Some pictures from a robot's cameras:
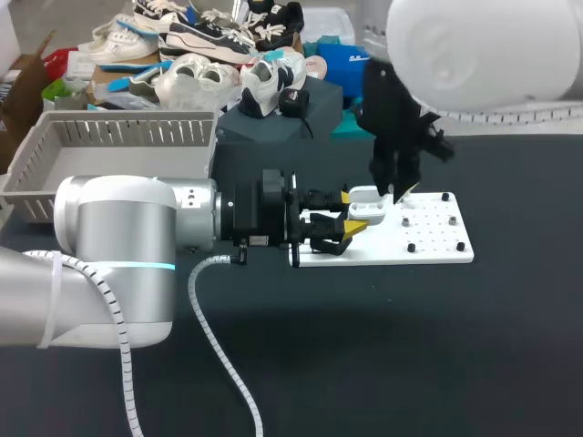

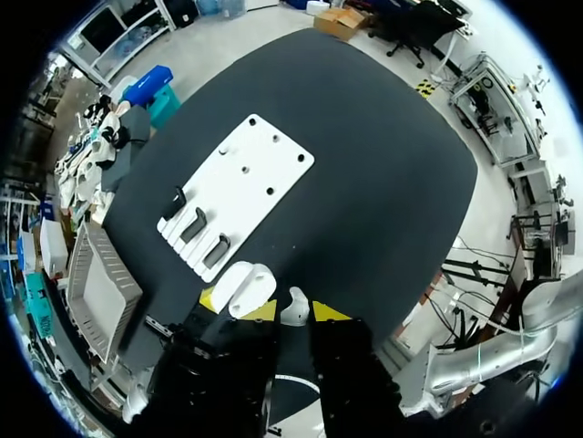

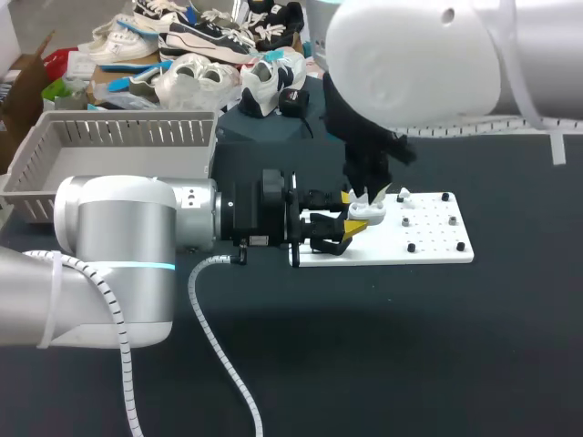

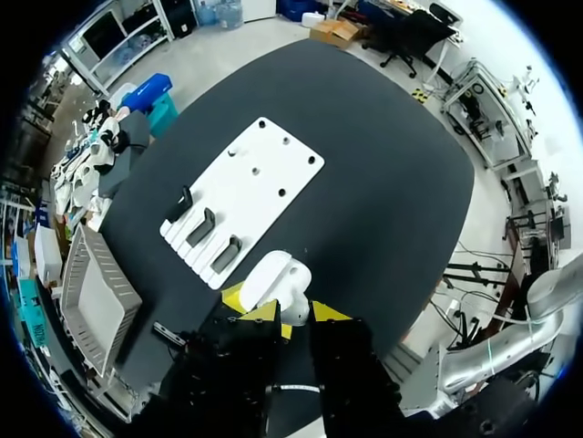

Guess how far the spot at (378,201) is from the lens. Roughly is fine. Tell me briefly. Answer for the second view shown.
Close to 34cm.
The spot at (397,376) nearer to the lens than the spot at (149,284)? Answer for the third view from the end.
no
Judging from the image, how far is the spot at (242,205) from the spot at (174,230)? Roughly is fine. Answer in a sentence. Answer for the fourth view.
It comes to 14cm.
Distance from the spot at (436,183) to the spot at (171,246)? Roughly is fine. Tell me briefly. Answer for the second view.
roughly 59cm
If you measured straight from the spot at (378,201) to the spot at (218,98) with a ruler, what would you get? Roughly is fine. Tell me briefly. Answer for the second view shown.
About 40cm.
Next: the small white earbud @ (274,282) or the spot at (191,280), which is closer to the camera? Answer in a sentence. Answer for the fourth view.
The nearer one is the small white earbud @ (274,282).
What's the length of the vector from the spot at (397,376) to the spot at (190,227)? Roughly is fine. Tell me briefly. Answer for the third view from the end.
Approximately 68cm.
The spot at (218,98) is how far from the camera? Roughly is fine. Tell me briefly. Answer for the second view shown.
33cm.
